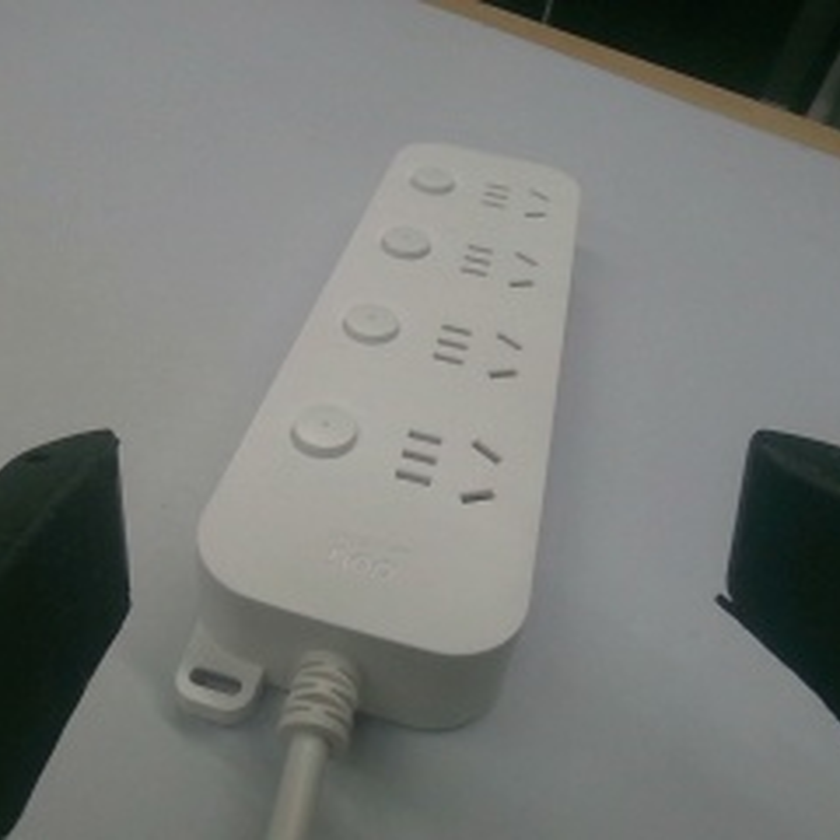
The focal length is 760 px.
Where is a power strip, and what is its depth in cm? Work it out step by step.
Pixel: (372, 516)
Endpoints: (252, 421), (542, 466)
Apparent size = sqrt((542 - 252)^2 + (466 - 421)^2) = 293 px
True size: about 6.6 cm
Distance = focal length * true size / apparent size = 760 * 6.6 / 293 = 17.1 cm
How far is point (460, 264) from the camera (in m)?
0.23
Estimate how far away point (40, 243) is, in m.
0.27
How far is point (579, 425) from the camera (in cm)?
22.9
